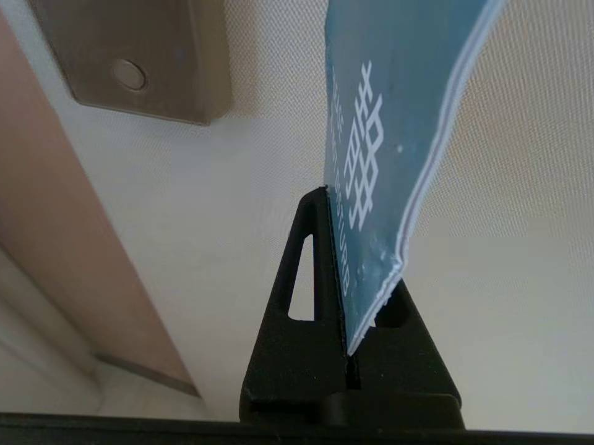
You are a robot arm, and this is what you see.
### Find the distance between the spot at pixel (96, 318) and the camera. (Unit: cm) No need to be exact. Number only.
70

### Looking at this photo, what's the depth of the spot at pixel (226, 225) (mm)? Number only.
271

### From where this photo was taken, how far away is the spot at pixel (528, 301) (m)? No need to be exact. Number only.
0.24

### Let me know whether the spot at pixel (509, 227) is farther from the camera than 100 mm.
yes

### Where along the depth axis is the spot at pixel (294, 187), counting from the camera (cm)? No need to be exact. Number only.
23

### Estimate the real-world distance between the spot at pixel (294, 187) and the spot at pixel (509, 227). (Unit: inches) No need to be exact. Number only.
5

